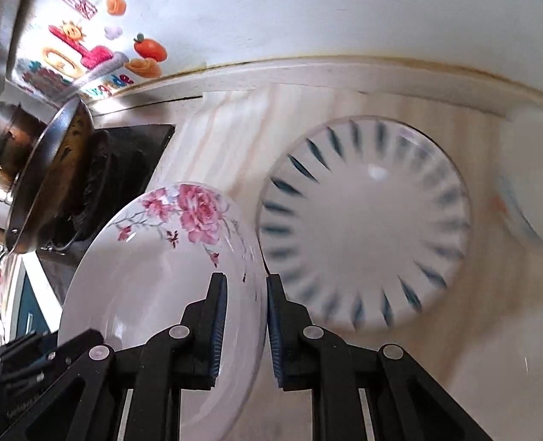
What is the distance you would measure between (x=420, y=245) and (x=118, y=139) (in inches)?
20.99

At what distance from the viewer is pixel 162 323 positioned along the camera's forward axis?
0.531ft

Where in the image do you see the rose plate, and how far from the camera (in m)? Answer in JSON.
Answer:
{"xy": [160, 291], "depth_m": 0.171}

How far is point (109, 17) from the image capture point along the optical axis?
0.220 meters

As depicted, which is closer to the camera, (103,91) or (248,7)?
(248,7)

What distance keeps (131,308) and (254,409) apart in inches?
5.81

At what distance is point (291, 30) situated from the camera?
0.707ft

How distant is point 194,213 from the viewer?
0.547 ft

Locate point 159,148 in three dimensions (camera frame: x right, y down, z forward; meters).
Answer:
(-0.172, -0.112, 0.372)

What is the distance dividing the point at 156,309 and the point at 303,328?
0.429ft

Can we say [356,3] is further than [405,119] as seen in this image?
No

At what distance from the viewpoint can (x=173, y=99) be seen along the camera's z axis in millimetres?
405

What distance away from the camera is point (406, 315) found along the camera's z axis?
7.19 inches

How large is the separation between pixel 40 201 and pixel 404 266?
39.6 centimetres

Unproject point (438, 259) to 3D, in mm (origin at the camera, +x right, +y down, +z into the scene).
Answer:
(139, 32, 185)

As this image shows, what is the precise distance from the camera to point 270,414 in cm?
19.5

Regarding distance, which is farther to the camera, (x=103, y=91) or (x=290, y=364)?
(x=103, y=91)

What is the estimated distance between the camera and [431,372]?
158 mm
